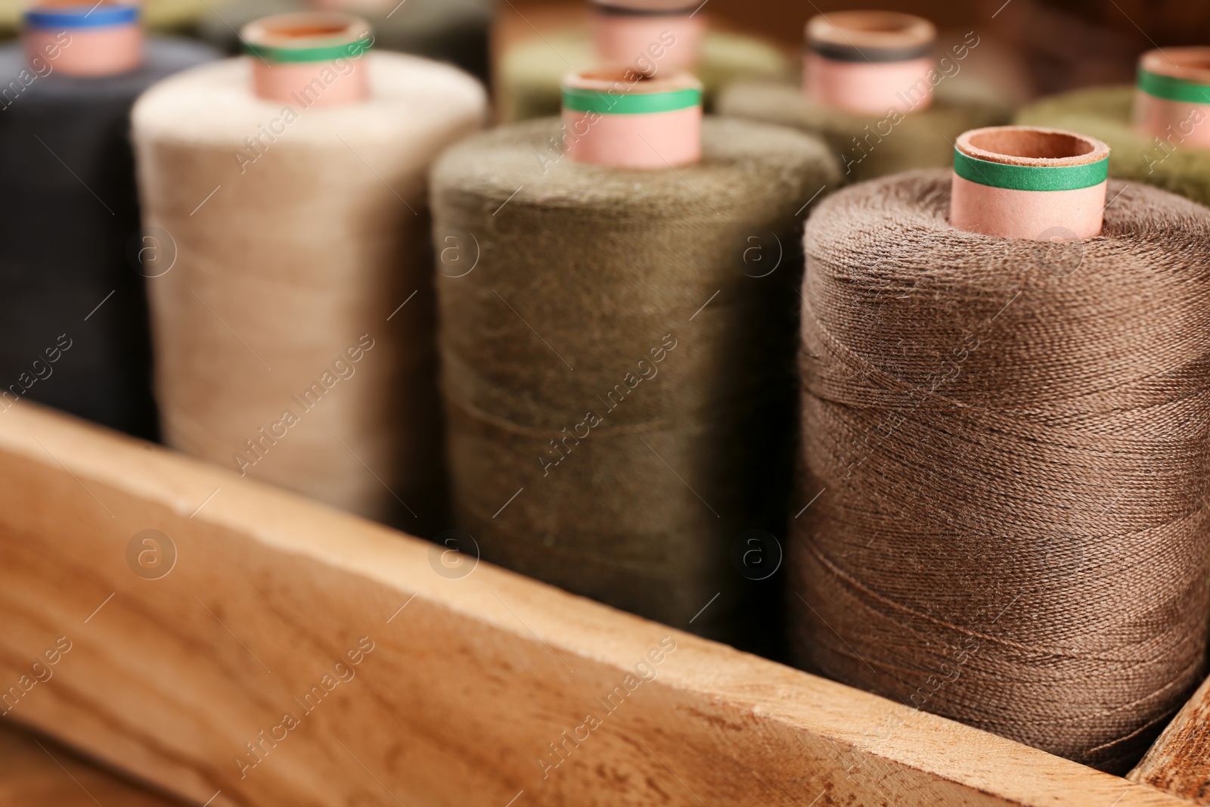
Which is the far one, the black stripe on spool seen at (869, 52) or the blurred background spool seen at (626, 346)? the black stripe on spool
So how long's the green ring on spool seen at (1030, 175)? 0.7 in
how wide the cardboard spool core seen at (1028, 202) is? 0.7 in
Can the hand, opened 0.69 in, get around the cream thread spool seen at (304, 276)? no
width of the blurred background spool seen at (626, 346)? 1.9 in
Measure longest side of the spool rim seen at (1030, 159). 0.7 in
